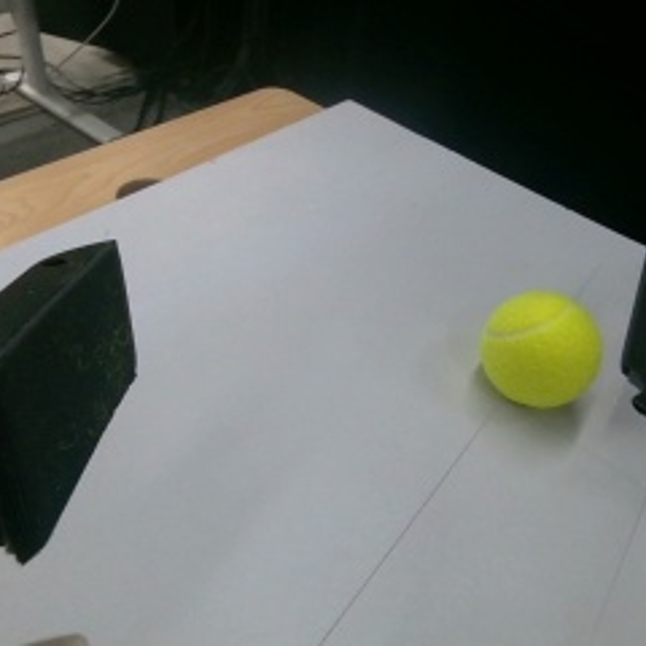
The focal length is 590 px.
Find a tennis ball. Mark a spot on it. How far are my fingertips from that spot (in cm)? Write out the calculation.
Where the fingertips would meet: pixel (367, 297), depth ≈ 10.8 cm
Tennis ball: pixel (542, 345), depth ≈ 31.0 cm
Ahead = object depth - fingertip depth = 31.0 - 10.8 = 20.2 cm
Right of the fingertips ≈ 10.2 cm
Down from the fingertips ≈ 1.7 cm
Total distance = sqrt(ahead^2 + right^2 + down^2) = sqrt(20.2^2 + 10.2^2 + 1.7^2) = 22.7 cm
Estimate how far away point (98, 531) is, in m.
0.25
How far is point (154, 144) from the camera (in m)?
0.53
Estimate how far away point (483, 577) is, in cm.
27.0
